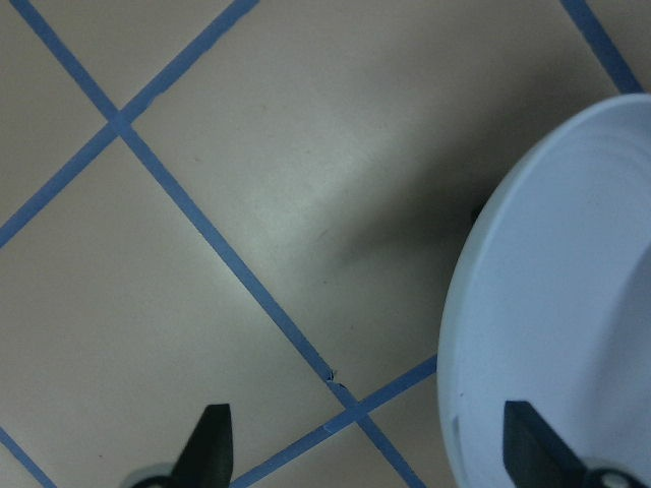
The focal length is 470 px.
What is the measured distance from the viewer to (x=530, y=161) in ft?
0.564

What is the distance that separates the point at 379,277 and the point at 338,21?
0.477 feet

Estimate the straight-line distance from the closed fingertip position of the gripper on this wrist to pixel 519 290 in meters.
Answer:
0.100

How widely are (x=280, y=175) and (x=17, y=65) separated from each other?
17.1 cm

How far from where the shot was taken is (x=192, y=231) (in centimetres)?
29.3

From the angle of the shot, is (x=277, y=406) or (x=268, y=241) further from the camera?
(x=277, y=406)

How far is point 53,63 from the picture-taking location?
27.7 centimetres

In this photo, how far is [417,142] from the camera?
0.264 metres

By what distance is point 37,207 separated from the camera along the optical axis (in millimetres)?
300

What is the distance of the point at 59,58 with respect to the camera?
0.276 metres

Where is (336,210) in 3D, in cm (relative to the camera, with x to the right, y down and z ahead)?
(0.5, -2.1, 27.9)

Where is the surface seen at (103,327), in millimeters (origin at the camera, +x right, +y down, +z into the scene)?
(-151, 55, 316)

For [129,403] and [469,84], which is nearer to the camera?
[469,84]

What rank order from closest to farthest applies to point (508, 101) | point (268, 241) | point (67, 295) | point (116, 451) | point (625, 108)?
point (625, 108) < point (508, 101) < point (268, 241) < point (67, 295) < point (116, 451)

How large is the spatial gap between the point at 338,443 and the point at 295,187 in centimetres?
17.4

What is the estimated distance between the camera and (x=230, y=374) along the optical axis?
31.4 cm

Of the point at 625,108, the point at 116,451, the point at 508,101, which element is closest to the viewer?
the point at 625,108

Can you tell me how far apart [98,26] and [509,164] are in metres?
0.245

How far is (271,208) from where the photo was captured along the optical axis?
0.929ft

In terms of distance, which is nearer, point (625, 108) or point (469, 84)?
point (625, 108)

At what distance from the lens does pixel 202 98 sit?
0.893ft

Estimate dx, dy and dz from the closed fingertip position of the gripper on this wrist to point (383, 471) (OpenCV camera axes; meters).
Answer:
(0.025, 0.094, 0.158)

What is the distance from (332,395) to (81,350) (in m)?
0.174

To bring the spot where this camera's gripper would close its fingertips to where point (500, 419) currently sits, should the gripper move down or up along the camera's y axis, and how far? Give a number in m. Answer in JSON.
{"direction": "down", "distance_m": 0.021}

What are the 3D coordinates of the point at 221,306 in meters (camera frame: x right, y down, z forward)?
(-0.069, 0.039, 0.303)

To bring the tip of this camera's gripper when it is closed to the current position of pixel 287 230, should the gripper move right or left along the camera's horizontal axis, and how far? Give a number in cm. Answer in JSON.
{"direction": "left", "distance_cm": 3.7}
